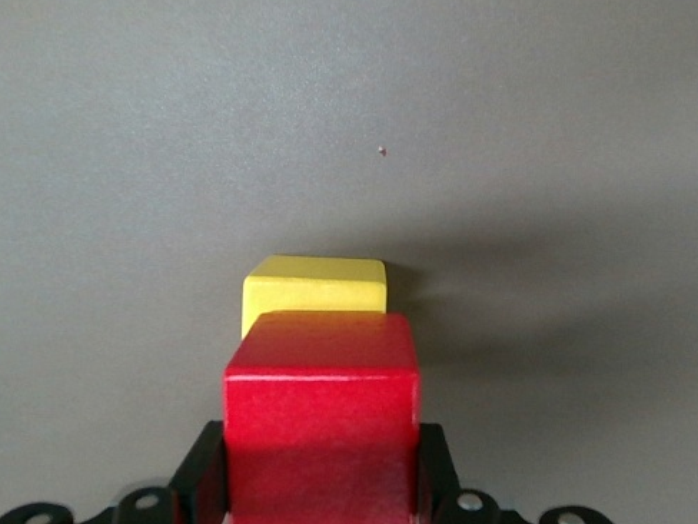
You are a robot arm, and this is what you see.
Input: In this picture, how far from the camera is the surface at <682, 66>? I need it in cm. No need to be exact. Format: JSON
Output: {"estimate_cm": 22}
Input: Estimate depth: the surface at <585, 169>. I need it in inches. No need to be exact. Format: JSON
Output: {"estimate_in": 9}
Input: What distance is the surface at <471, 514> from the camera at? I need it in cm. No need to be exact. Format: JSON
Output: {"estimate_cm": 11}
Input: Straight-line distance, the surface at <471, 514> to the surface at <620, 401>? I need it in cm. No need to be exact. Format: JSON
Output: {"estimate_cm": 16}
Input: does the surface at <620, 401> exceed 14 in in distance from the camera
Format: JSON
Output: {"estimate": false}
